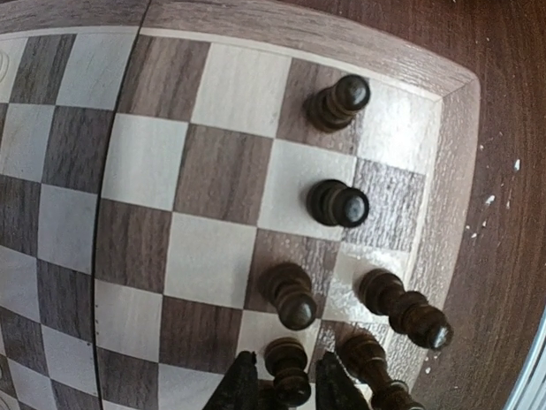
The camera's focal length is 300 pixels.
### please estimate depth for the surface at [185, 103]
Give it in inches.
approx. 4 in

### camera to the surface at [482, 4] distance pls
Give it in inches.
approx. 5 in

### Depth reading at the surface at [327, 322] (inches)?
approx. 4 in

### camera to the surface at [33, 205] distance pls
Give it in inches.
approx. 4 in

### Please tell me the depth of the surface at [184, 171] as seen from the camera. Give it in inches.
approx. 4 in

### Say the depth of the surface at [436, 177]. Give it in inches.
approx. 4 in

